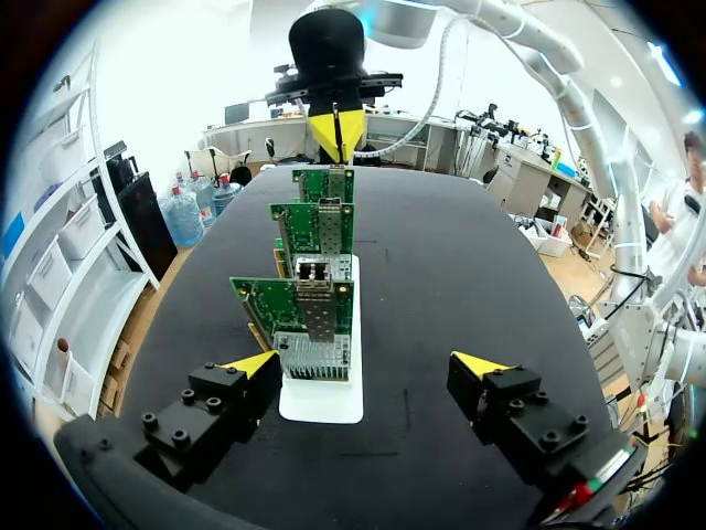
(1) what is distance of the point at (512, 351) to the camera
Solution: 241 mm, roughly.
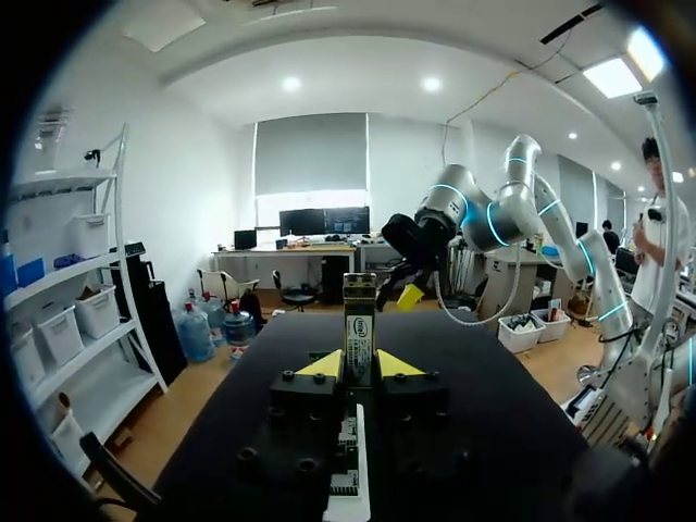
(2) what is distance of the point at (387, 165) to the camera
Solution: 2888 mm, roughly.
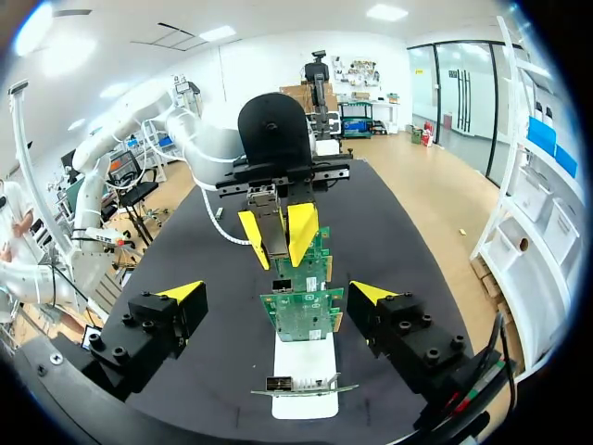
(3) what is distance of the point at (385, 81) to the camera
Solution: 3115 mm, roughly.
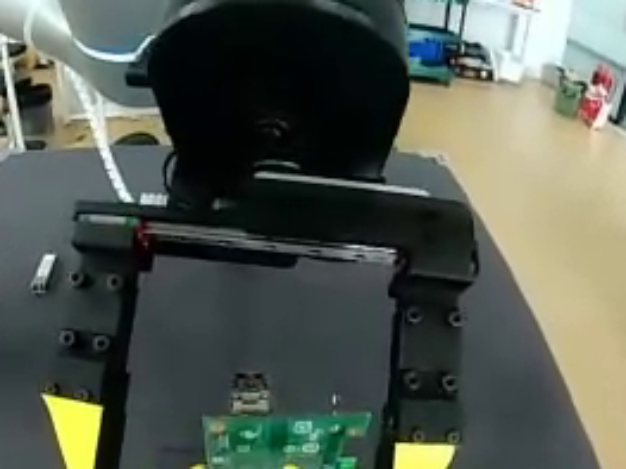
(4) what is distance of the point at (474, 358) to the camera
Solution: 410 mm, roughly.
